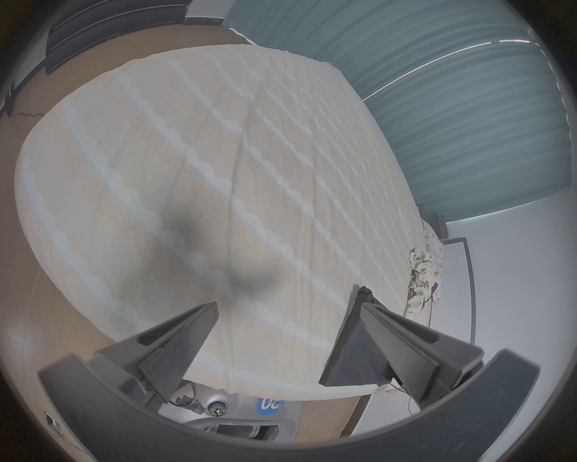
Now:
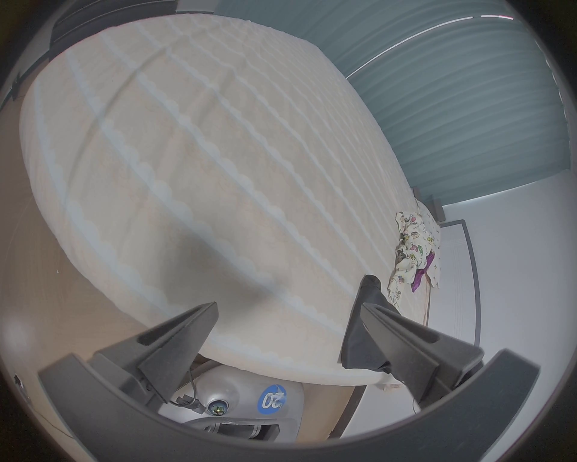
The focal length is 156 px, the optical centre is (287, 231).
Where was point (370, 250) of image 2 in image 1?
[393, 301]
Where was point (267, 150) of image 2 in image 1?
[347, 266]
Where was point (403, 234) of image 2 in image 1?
[414, 270]
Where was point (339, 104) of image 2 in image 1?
[372, 159]
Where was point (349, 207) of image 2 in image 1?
[384, 276]
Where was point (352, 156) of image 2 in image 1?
[385, 222]
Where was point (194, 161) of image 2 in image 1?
[316, 304]
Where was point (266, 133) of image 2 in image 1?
[345, 248]
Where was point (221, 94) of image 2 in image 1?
[314, 218]
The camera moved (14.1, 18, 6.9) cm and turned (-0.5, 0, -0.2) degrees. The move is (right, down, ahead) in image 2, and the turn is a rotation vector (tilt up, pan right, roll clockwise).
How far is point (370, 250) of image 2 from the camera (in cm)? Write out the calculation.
Same point in image 1: (393, 301)
Lens distortion: too large to triangulate
Depth by eye ≈ 35.6 cm
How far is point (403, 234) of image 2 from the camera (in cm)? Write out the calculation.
Same point in image 1: (414, 270)
Lens distortion: too large to triangulate
Depth by eye ≈ 56.1 cm
